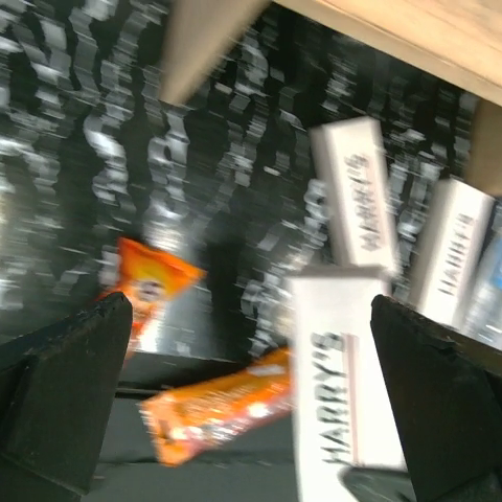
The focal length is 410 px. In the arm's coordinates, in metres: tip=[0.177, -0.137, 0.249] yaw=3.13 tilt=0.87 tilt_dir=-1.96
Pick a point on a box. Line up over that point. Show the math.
Box: pixel (346, 146)
Spot straight below the gripper: (154, 259)
Offset right in the picture ≈ 0.188 m
Offset up in the picture ≈ 0.108 m
Picture right, in the arm's axes = (cos(yaw), sin(yaw)) = (cos(3.13), sin(3.13)) = (-1.000, 0.012)
Picture up, in the arm's axes = (-sin(yaw), cos(yaw)) = (-0.012, -1.000)
Move = offset right * picture right + offset up * picture up = 0.188 * (-1.000, 0.012) + 0.108 * (-0.012, -1.000) = (-0.189, -0.106) m
New position = tip + move = (0.177, -0.137) + (-0.189, -0.106) = (-0.012, -0.243) m
Distance to move = sqrt((-0.189)^2 + (-0.106)^2) = 0.217 m
Lined up before moving (within 0.02 m)? 0.217 >= 0.02, so no
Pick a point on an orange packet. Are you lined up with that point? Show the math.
Orange packet: pixel (192, 418)
Spot straight below the gripper: (154, 259)
Offset right in the picture ≈ 0.037 m
Offset up in the picture ≈ -0.153 m
Picture right, in the arm's axes = (cos(yaw), sin(yaw)) = (cos(3.13), sin(3.13)) = (-1.000, 0.012)
Picture up, in the arm's axes = (-sin(yaw), cos(yaw)) = (-0.012, -1.000)
Move = offset right * picture right + offset up * picture up = 0.037 * (-1.000, 0.012) + (-0.153) * (-0.012, -1.000) = (-0.035, 0.153) m
New position = tip + move = (0.177, -0.137) + (-0.035, 0.153) = (0.142, 0.016) m
Distance to move = sqrt((-0.035)^2 + 0.153^2) = 0.157 m
Lined up (within 0.02 m)? 0.157 >= 0.02, so no
